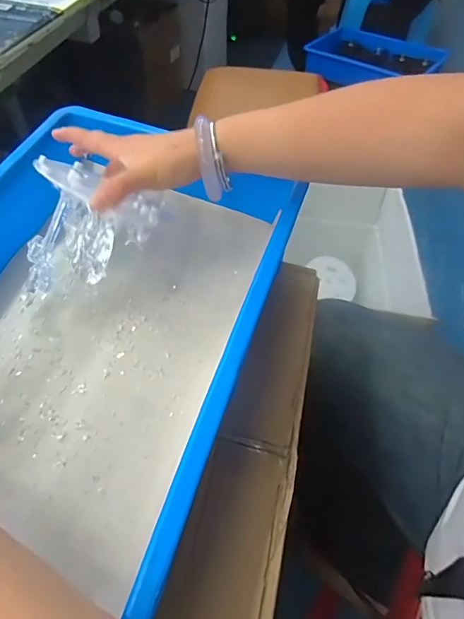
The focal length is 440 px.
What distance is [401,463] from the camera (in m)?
0.51

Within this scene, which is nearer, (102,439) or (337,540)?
(102,439)

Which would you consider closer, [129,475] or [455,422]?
[129,475]

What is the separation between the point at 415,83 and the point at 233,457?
1.008 feet

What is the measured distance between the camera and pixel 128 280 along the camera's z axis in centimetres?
42.4

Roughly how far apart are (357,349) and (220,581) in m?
0.31

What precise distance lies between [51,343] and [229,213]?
21.8 centimetres

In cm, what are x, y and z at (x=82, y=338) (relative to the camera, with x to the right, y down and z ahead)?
(-13.5, 2.4, 39.4)

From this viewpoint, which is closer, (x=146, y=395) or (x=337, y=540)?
(x=146, y=395)

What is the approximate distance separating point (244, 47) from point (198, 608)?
7.148 ft

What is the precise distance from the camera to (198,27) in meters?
1.49

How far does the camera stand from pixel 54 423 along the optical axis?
0.36 metres

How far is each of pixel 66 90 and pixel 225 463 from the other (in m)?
1.50

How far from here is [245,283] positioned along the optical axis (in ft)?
1.40

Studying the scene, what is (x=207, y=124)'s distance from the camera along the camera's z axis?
0.33 metres

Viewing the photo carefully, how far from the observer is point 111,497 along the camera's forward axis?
1.099 feet

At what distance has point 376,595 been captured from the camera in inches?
27.75

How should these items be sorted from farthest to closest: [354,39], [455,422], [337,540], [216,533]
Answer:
[354,39] > [337,540] > [455,422] > [216,533]

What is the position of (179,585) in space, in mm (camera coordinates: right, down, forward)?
(-35, 171, 309)

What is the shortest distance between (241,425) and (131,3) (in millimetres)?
1637

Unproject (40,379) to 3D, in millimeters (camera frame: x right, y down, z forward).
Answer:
(-162, 57, 374)

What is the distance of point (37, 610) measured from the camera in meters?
0.20

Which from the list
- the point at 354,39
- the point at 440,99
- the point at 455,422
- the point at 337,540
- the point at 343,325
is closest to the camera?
the point at 440,99
